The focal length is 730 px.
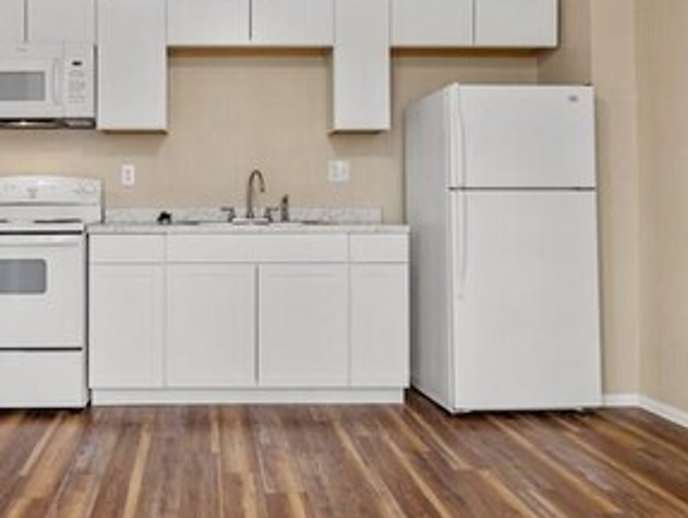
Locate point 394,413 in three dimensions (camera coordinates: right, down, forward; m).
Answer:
(0.22, 0.75, 3.83)

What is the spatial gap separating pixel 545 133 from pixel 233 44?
5.46 ft

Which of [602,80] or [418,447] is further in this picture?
[602,80]

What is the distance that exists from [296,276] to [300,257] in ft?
0.33

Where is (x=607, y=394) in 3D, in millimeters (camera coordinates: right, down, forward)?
(1289, 665, 4099)

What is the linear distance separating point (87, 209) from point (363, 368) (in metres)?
1.77

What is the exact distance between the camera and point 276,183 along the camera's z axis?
4.33m

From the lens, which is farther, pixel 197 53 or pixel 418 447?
pixel 197 53

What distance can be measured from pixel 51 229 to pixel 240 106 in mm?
1378

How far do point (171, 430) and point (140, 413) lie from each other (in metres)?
0.32

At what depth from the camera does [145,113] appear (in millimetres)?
3832

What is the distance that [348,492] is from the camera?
2789 mm

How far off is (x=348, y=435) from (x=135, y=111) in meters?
2.00

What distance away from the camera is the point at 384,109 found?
4097 mm

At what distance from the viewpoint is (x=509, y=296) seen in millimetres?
3817

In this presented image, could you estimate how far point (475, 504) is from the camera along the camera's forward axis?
2764 millimetres

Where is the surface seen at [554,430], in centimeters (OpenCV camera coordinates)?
(93, 77, 369)

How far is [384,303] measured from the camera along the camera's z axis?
12.8ft

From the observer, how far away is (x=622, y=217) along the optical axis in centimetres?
407

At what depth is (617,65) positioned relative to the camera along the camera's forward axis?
4.02 meters
